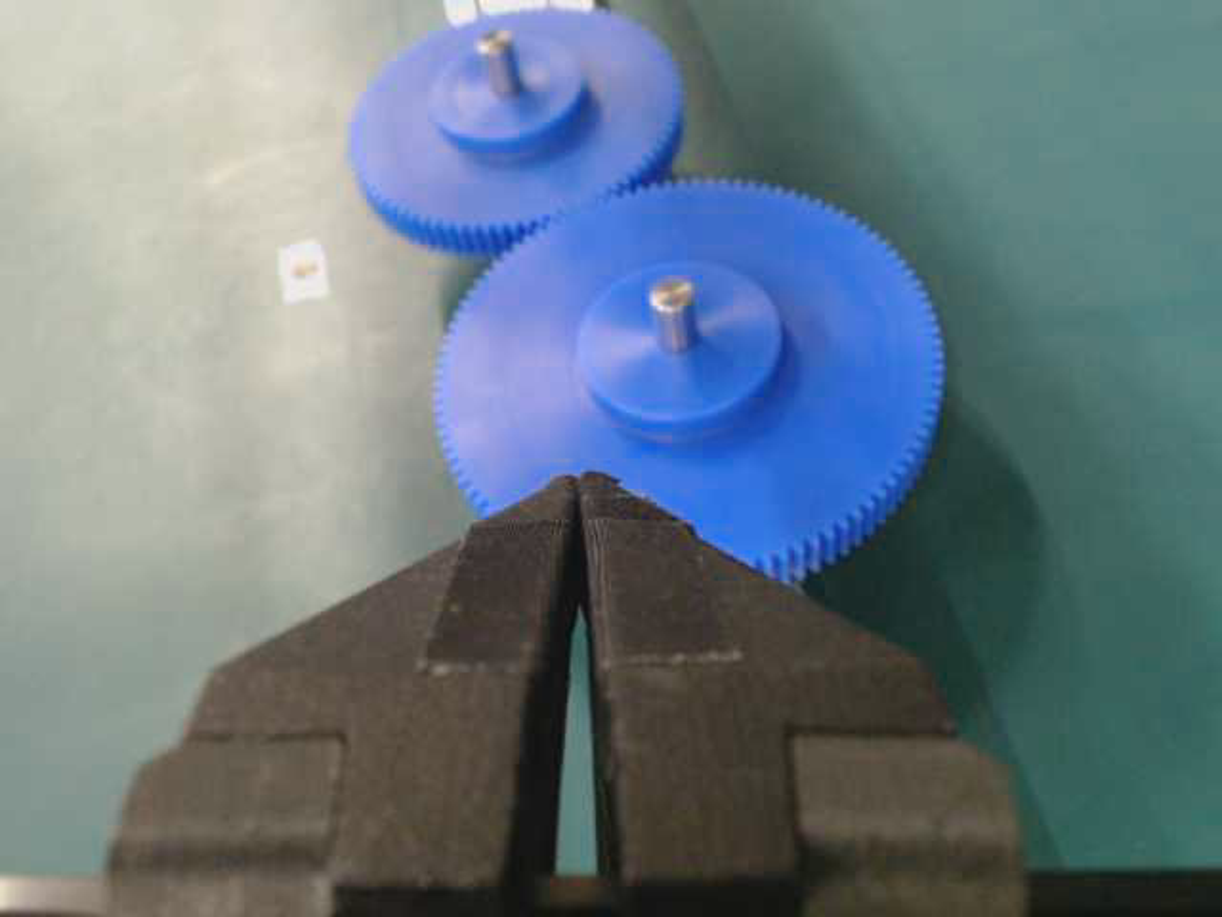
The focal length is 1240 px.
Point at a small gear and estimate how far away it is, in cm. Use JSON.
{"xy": [510, 125], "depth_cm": 42.0}
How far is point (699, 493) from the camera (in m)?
0.338
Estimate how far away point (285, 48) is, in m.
0.575
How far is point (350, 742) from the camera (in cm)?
8.2
